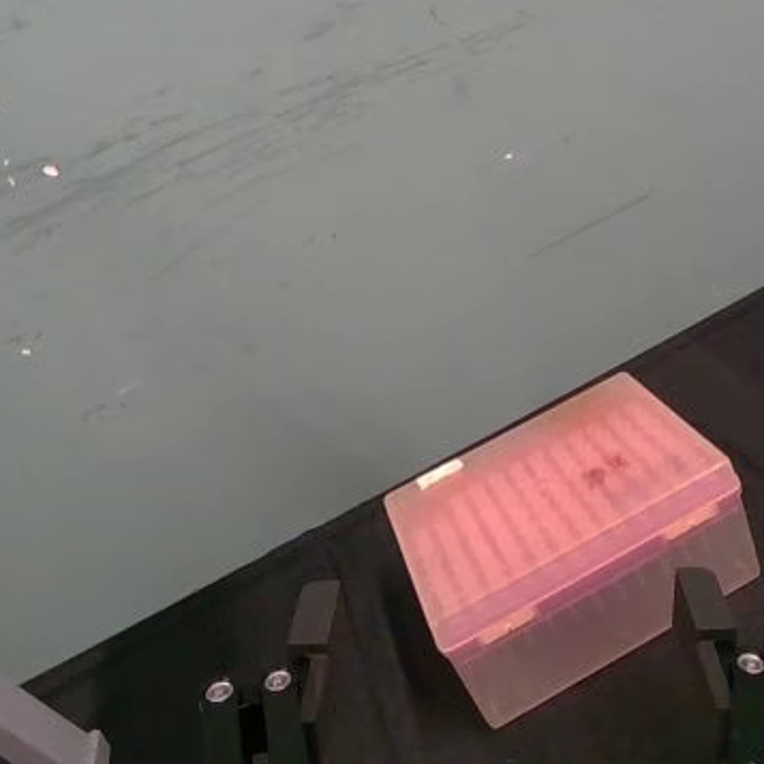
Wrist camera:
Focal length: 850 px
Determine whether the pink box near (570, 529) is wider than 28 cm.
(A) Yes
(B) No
(B) No
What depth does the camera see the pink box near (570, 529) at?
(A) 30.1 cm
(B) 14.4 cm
(A) 30.1 cm
